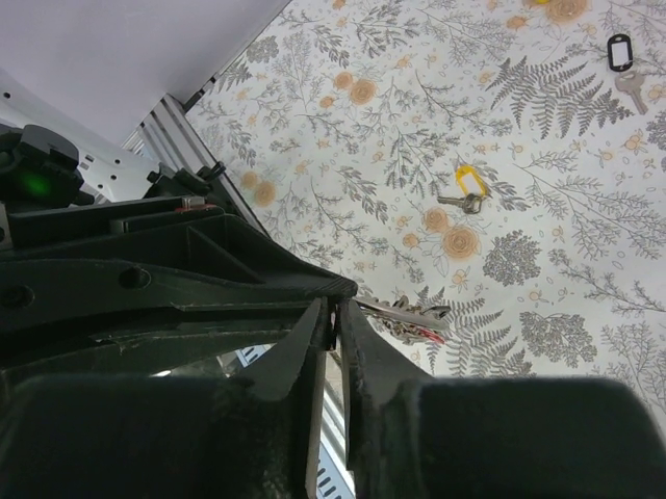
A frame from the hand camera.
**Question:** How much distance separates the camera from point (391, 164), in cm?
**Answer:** 52.8 cm

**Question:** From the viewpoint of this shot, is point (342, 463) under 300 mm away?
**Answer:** No

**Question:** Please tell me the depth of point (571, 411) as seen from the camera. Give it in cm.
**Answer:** 3.3 cm

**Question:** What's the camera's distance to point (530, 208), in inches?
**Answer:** 17.6 in

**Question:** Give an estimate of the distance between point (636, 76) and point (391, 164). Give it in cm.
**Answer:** 27.9 cm

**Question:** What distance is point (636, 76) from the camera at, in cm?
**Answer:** 43.4 cm

